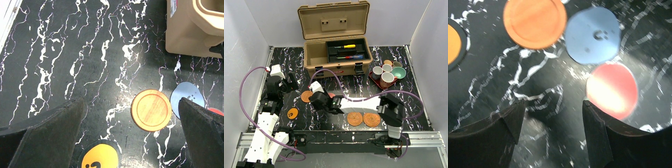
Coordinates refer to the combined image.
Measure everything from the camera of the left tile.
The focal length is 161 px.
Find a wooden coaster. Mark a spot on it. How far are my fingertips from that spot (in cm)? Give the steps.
Where the fingertips would meet: pixel (130, 99), depth ≈ 14.9 cm
Wooden coaster: pixel (151, 110), depth ≈ 34.6 cm
Ahead = object depth - fingertip depth = 34.6 - 14.9 = 19.7 cm
Right of the fingertips ≈ 4.3 cm
Down from the fingertips ≈ 4.6 cm
Distance = sqrt(ahead^2 + right^2 + down^2) = sqrt(19.7^2 + 4.3^2 + 4.6^2) = 20.7 cm
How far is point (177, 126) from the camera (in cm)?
35.3
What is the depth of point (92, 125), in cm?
32.5
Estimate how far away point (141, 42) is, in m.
0.38
